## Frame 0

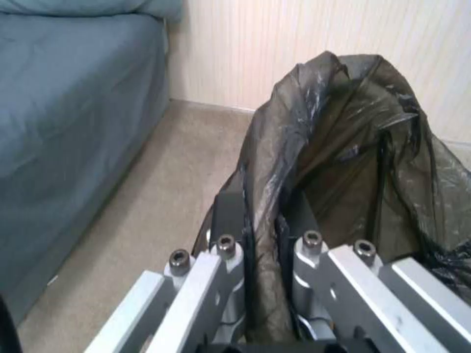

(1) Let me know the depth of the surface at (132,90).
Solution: I'd say 26.5 inches.
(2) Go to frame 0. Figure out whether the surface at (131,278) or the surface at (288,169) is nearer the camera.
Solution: Pretty sure it's the surface at (288,169).
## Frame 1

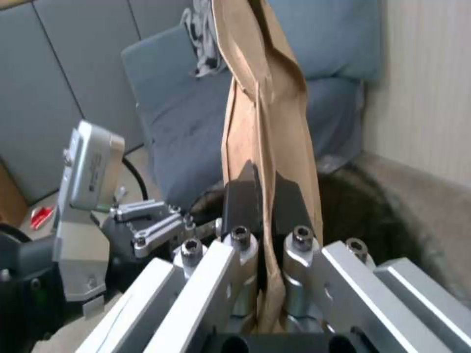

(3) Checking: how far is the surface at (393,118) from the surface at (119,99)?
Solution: Close to 65.7 inches.
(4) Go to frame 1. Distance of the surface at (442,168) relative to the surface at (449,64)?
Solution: 10.5 inches
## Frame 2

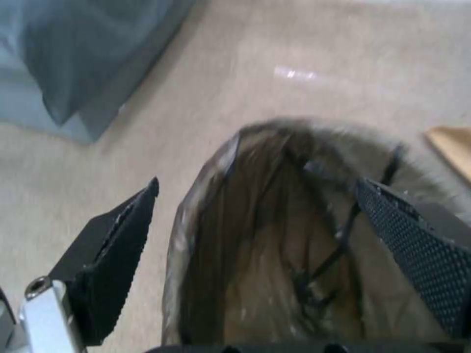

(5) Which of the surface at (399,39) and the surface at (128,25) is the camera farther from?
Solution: The surface at (399,39) is the more distant one.
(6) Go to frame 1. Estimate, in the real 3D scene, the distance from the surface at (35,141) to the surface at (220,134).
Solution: 56.3 inches
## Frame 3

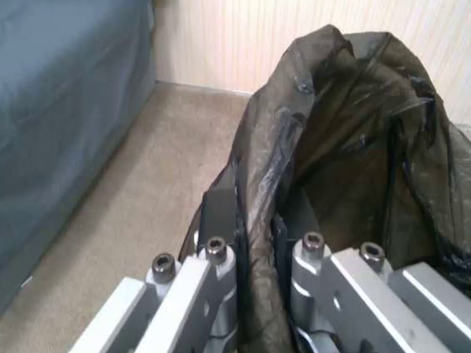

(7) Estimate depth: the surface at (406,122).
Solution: Depth: 6.6 inches.
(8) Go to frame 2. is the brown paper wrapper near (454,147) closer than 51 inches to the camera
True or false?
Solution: True.
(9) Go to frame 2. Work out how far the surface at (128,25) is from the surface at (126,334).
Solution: That's roughly 21.9 inches.
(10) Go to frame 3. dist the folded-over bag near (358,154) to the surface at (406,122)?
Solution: I get 1.2 inches.
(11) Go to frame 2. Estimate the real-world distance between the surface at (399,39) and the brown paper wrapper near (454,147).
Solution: Approximately 17.7 inches.
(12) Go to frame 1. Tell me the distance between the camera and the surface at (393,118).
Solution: Roughly 35.1 inches from the viewpoint.
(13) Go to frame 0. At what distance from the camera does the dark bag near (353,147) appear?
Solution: It's about 6.8 inches away.
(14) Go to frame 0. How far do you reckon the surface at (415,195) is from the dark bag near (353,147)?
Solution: Best guess: 2.0 inches.
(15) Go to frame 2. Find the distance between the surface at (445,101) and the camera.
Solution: Approximately 26.5 inches.
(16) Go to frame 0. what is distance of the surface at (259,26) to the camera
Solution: 32.6 inches.
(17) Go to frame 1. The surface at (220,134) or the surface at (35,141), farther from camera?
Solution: The surface at (35,141) is the more distant one.
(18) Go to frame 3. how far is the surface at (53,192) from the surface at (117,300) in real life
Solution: Approximately 21.6 inches.
